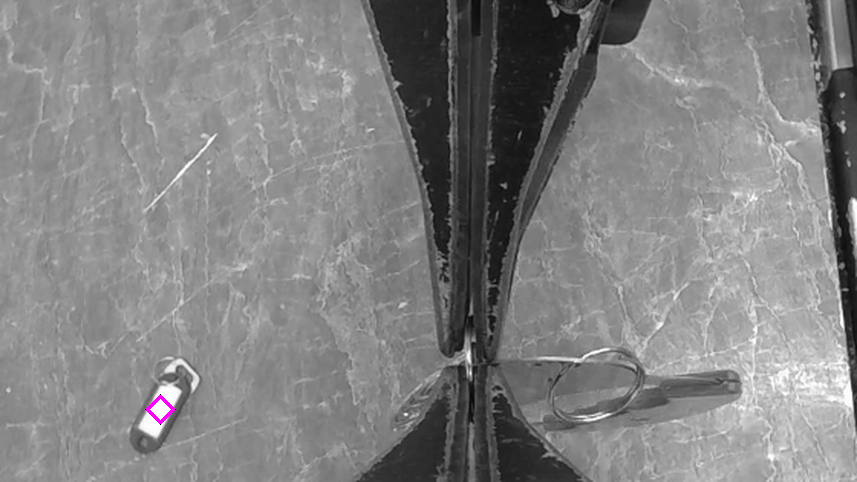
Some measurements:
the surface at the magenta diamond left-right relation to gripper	left
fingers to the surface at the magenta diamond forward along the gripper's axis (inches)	4.4
